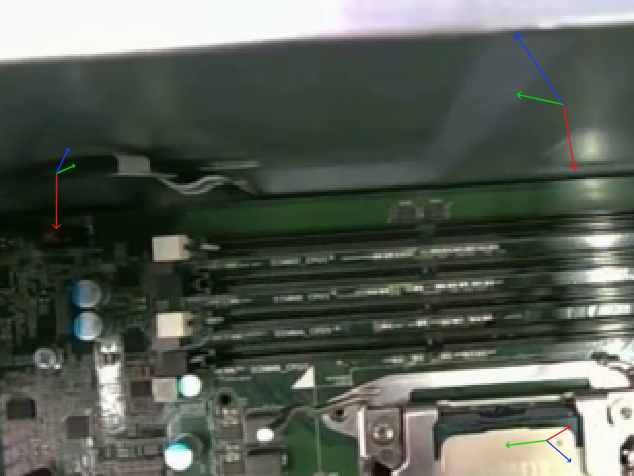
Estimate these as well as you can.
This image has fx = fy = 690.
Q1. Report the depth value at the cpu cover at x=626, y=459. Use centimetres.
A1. about 18.4 cm

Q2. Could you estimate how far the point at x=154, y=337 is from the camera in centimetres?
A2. about 19.8 cm

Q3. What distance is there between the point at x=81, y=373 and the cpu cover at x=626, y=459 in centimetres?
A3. about 15.8 cm

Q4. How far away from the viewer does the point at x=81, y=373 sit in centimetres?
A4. about 19.9 cm

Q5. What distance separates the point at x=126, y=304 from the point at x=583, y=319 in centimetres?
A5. about 13.2 cm

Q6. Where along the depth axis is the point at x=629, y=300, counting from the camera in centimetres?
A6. about 19.1 cm

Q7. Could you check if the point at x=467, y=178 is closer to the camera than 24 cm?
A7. yes

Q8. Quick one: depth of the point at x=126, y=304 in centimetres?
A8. about 20.0 cm

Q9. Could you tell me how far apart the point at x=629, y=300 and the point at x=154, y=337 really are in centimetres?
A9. about 13.8 cm

